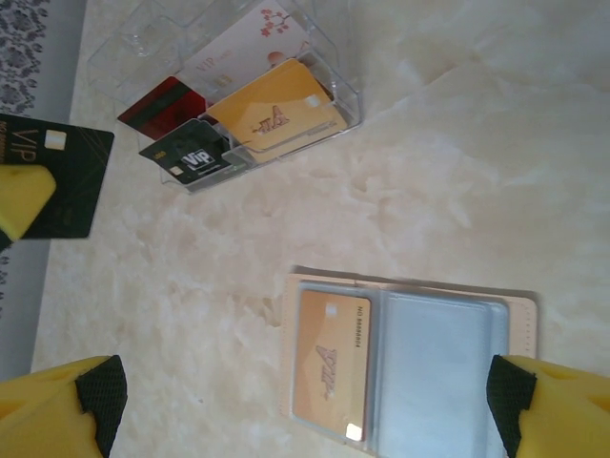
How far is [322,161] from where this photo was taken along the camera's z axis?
27.2 cm

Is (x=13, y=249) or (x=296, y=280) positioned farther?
(x=13, y=249)

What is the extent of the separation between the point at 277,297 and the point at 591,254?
0.640 feet

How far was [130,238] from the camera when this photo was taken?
43.9cm

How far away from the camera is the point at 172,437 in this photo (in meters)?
0.353

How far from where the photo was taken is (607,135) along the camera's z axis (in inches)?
6.70

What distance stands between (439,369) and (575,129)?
13.8 centimetres

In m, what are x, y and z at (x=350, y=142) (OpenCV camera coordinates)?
(0.031, -0.062, 0.259)

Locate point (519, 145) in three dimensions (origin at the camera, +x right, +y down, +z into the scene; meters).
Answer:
(0.111, -0.045, 0.192)

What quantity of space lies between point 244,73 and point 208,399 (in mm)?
267

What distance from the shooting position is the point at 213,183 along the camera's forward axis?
345 mm

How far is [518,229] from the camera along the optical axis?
189 millimetres

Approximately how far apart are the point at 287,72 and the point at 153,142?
0.162 metres

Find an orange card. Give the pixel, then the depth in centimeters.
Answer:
(329, 367), 24.3 centimeters

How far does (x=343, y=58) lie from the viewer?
267 mm

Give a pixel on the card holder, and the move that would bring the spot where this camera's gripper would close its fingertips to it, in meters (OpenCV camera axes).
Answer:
(448,363), offset (0.076, 0.034, 0.106)

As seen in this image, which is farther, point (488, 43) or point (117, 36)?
point (117, 36)

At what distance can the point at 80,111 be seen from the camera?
0.578 meters

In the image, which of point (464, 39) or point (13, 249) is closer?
point (464, 39)
